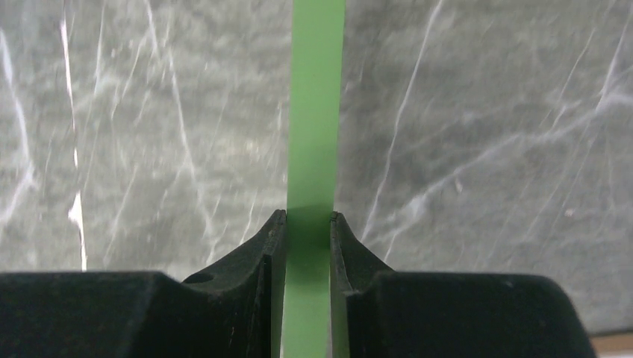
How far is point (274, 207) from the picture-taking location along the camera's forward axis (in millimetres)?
219

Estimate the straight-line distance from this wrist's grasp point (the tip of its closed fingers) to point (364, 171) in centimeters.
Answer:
7.6

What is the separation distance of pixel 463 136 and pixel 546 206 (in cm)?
7.4

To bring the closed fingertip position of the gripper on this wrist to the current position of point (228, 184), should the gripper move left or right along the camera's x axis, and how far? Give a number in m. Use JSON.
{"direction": "left", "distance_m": 0.058}

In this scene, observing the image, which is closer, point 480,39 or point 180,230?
point 480,39

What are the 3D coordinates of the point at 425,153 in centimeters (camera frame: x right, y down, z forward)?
(6.7, -1.6, 21.1)

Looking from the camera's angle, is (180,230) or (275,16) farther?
(180,230)

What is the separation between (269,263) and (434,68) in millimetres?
170

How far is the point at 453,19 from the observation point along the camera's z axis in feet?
0.648

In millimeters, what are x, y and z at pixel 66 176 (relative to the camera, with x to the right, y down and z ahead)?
(-175, -1, 219)

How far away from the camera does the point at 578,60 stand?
199 mm

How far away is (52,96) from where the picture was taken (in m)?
0.211

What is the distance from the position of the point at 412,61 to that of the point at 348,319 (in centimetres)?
19.9

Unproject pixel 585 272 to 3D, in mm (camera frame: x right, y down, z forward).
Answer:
(181, 65, 220)

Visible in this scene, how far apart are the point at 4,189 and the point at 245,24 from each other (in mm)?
201

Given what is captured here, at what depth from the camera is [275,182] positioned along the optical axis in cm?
21.6

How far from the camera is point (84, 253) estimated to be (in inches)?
8.95

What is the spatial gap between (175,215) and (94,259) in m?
0.069

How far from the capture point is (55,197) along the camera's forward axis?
0.728 feet

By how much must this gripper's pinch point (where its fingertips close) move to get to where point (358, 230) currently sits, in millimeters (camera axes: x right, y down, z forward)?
(30, 17, 70)

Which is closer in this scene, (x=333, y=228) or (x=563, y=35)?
(x=333, y=228)

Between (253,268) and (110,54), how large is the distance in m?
0.202

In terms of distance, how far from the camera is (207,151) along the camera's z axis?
214 mm

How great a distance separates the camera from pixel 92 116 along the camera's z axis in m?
0.213

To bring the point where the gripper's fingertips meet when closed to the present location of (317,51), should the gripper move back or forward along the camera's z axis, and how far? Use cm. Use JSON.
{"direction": "back", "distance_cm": 3.0}
